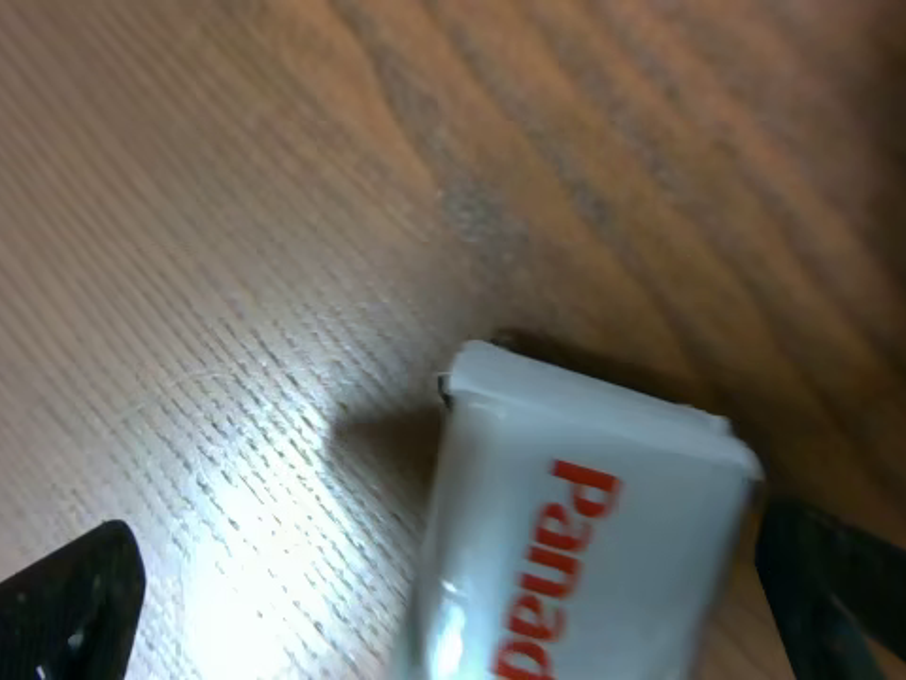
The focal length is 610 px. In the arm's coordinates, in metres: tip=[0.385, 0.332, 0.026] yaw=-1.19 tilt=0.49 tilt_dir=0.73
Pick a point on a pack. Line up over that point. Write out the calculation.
Pack: pixel (591, 520)
Spot straight below the gripper: (436, 553)
Gap right in the picture ≈ 0.024 m
Gap up in the picture ≈ 0.006 m
Picture right, in the arm's axes = (cos(yaw), sin(yaw)) = (cos(-1.19), sin(-1.19)) = (0.372, -0.928)
Picture up, in the arm's axes = (-sin(yaw), cos(yaw)) = (0.928, 0.372)
Move = gap right × picture right + gap up × picture up = 0.024 × (0.372, -0.928) + 0.006 × (0.928, 0.372) = (0.014, -0.020) m
New position = tip + move = (0.385, 0.332) + (0.014, -0.020) = (0.399, 0.312) m
Length of the move = √(0.014² + (-0.020)²) = 0.024 m
Lined up before the move (within 0.02 m)? 0.024 ≥ 0.02, so no
